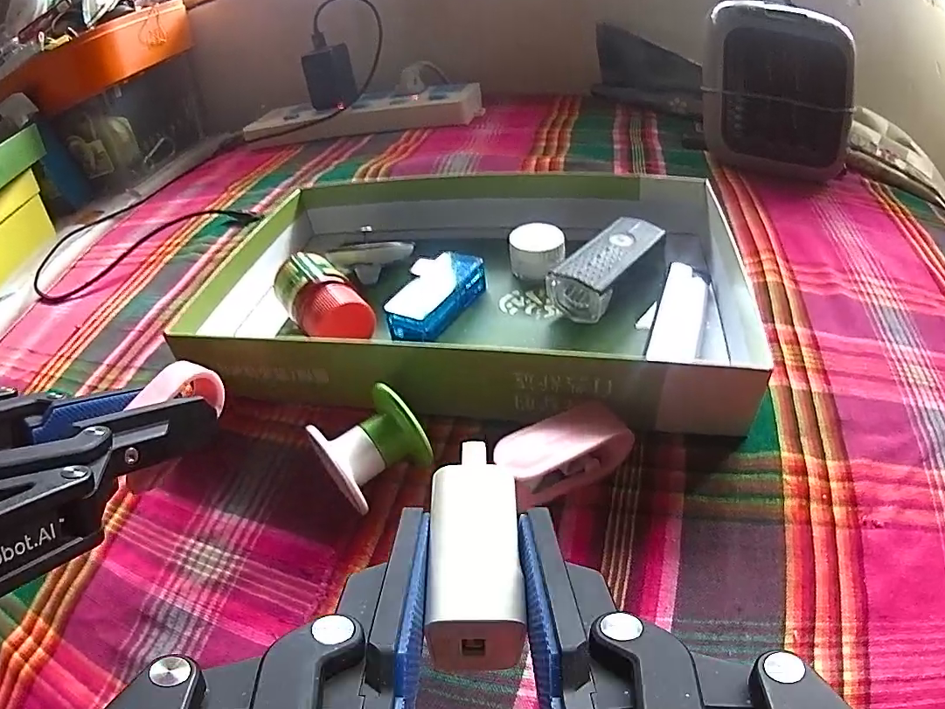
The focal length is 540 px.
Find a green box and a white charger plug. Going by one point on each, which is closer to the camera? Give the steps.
Green box: at (663, 392), depth ~ 17.2 cm
White charger plug: at (474, 622), depth ~ 9.4 cm
Depths: 9.4 < 17.2
Closer: white charger plug
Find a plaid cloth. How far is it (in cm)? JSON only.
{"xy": [916, 519], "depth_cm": 13.9}
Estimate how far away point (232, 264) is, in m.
0.250
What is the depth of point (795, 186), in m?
0.326
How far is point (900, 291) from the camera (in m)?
0.228
